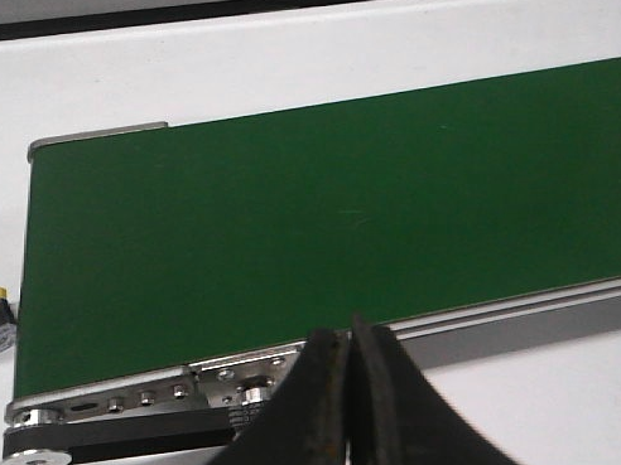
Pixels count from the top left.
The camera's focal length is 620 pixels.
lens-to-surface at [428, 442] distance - 0.072 m
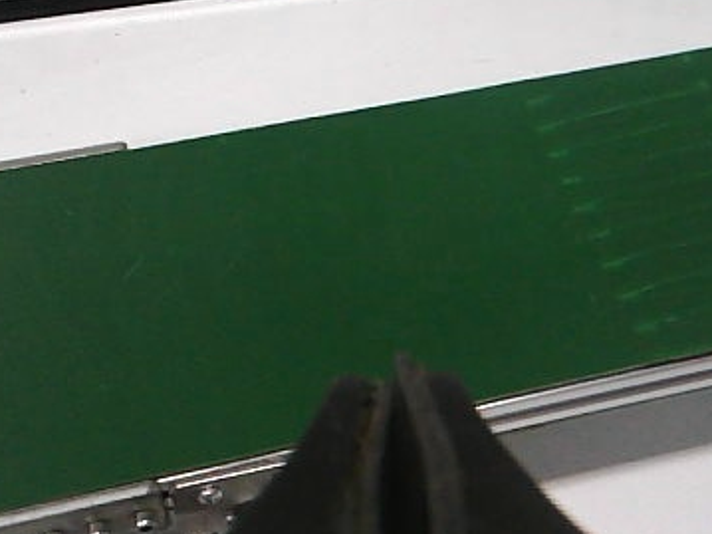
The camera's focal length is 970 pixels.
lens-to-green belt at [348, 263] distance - 0.369 m
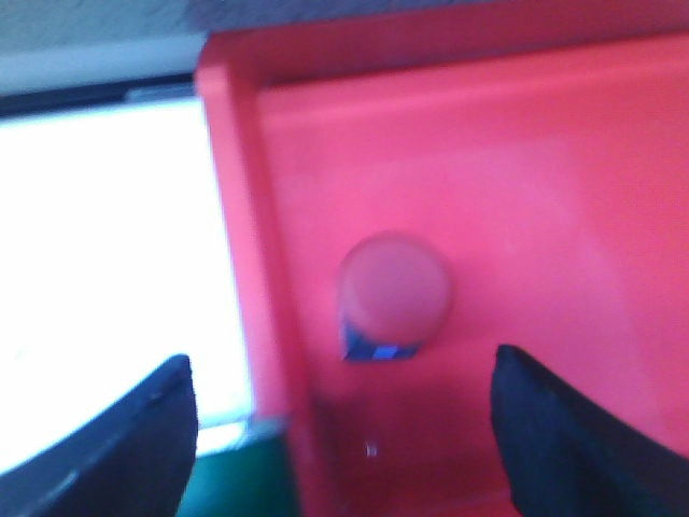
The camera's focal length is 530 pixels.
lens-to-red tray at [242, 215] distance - 0.221 m
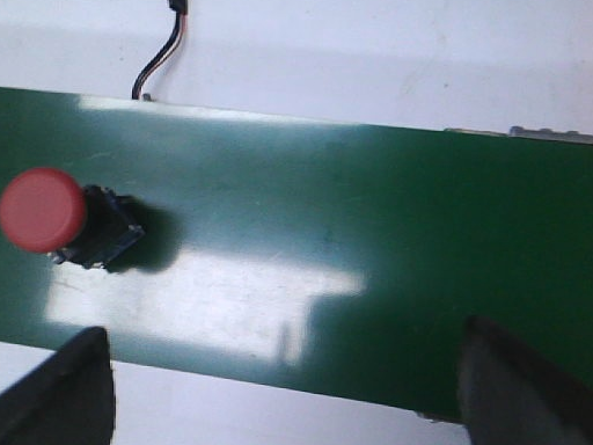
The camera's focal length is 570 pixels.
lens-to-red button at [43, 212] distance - 0.233 m
